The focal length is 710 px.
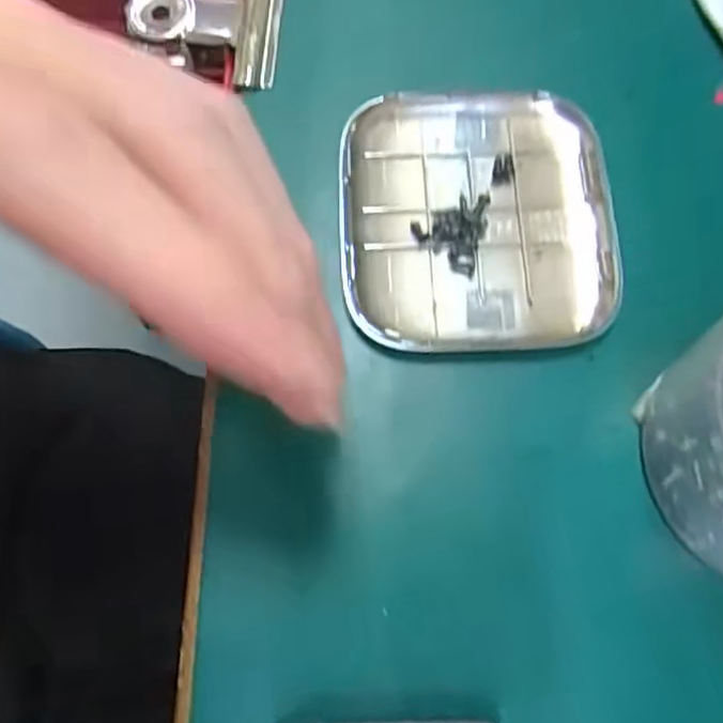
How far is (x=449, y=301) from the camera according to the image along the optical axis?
18.0 cm

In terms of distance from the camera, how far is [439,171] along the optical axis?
19.0cm

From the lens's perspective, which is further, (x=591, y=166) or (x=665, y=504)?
(x=591, y=166)

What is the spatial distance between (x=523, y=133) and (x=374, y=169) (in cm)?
4.2

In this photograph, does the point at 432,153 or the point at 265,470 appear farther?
the point at 432,153

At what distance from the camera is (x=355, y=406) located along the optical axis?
173mm

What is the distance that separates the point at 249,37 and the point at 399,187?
0.210 feet

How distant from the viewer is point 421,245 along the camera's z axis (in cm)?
18.4

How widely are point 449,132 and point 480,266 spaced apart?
39 mm

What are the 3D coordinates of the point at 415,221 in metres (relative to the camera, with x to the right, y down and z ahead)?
(0.014, -0.037, 0.186)

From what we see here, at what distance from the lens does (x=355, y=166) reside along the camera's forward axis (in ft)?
0.616

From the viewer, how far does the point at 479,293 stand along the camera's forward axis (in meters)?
0.182

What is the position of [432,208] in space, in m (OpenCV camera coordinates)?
(0.019, -0.041, 0.187)

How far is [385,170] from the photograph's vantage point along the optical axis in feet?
0.620

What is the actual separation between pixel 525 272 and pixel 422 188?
3.5 centimetres

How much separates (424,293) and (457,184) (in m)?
0.032

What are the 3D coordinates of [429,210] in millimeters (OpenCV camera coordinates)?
(18, -40, 187)

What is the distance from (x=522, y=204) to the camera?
0.620ft

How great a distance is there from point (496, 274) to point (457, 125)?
0.043 metres

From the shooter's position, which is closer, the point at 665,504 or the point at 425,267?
the point at 665,504

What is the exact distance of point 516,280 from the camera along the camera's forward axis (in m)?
0.182
